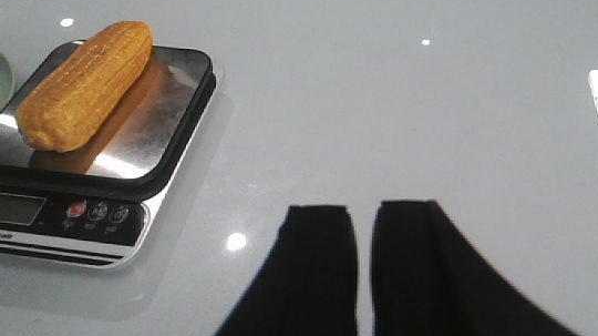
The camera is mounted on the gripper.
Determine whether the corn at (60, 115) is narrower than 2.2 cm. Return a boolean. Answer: False
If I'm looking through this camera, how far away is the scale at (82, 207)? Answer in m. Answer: 0.364
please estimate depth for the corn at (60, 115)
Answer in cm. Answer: 35.8
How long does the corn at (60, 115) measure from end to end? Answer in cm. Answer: 12.8
